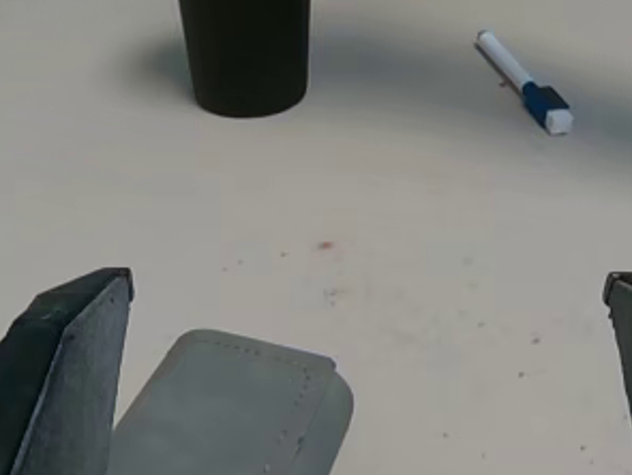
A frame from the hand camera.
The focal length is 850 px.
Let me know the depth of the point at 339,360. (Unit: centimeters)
27.6 centimeters
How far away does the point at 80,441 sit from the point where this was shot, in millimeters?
97 millimeters
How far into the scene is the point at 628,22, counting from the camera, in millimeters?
497 millimeters
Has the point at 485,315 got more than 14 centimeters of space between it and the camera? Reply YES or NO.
YES
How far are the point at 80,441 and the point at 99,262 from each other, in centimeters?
23.1 centimeters
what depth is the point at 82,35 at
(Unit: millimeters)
506 millimeters
